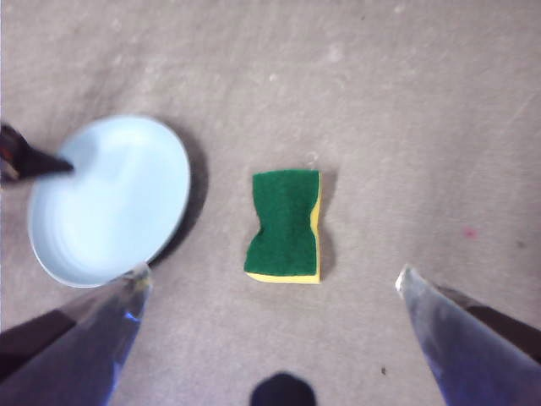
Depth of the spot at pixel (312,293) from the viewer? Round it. Roughly 14 in from the viewpoint.
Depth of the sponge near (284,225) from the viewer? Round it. Roughly 13 in from the viewpoint.
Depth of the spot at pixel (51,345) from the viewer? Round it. Roughly 3 in from the viewpoint.
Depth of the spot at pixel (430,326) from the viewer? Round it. Roughly 4 in from the viewpoint.
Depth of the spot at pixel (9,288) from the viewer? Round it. Roughly 18 in from the viewpoint.
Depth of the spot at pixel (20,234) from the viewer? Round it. Roughly 19 in from the viewpoint.
